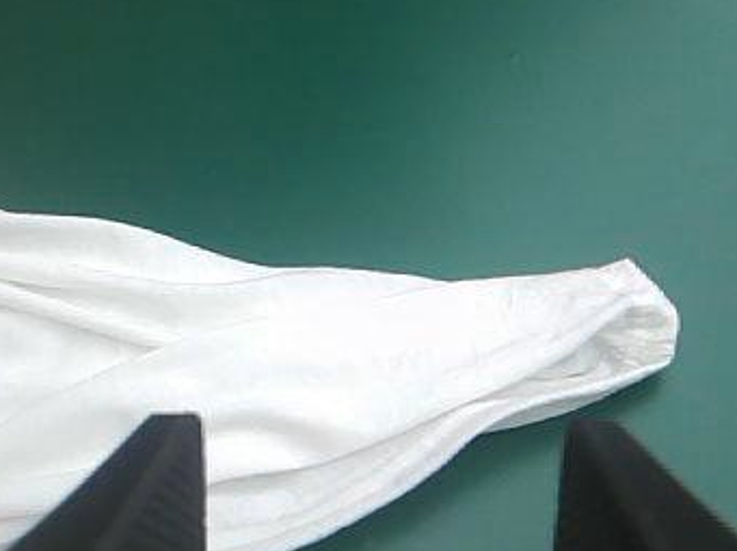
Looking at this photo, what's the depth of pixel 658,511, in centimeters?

9.8 cm, roughly.

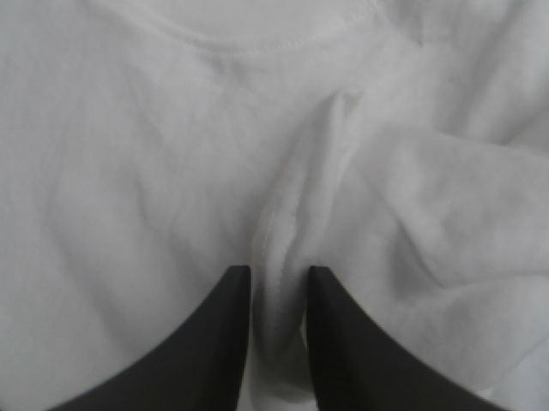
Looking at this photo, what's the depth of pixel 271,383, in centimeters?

12.8 cm, roughly.

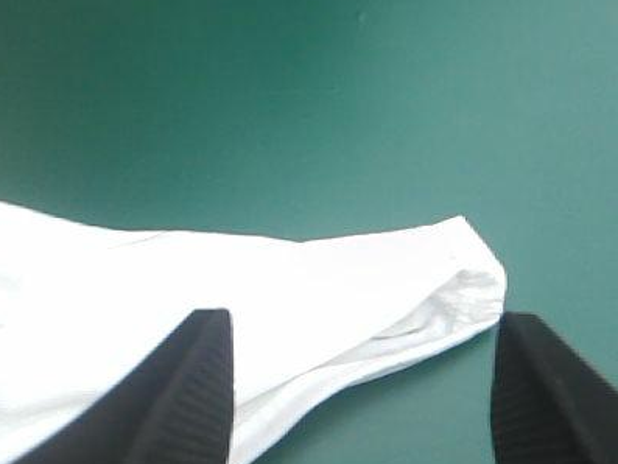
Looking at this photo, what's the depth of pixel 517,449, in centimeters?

10.7 cm, roughly.

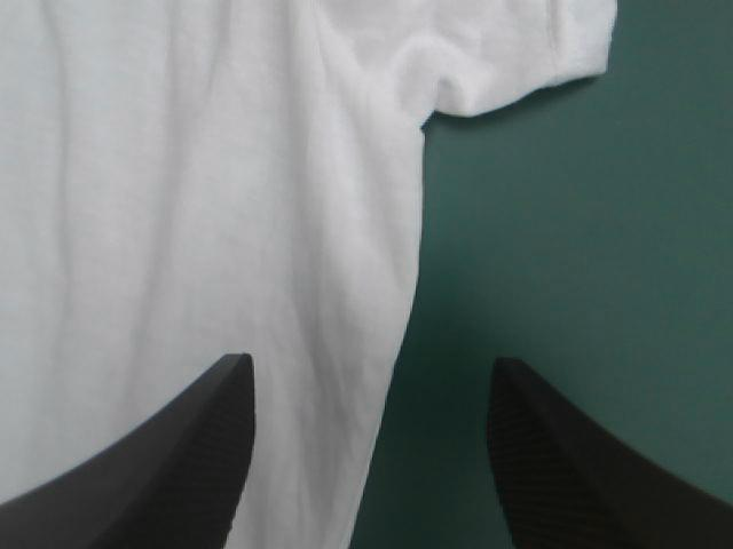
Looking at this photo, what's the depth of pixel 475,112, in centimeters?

18.3 cm, roughly.

